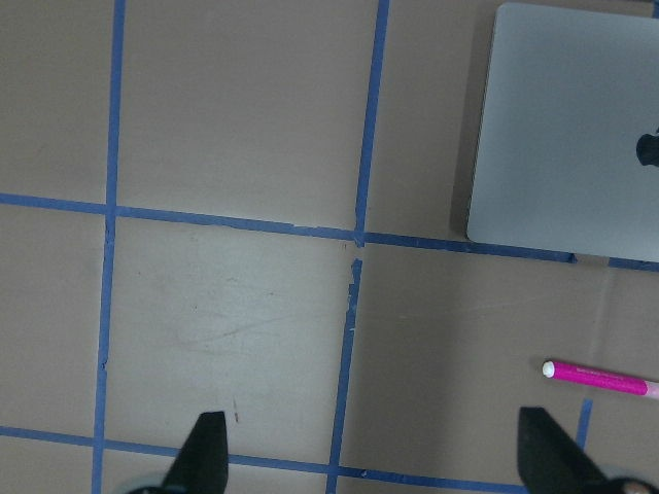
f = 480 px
[INFO] end effector approach distance the pen (cm): 28.9
[INFO] the pen left/right of gripper: right
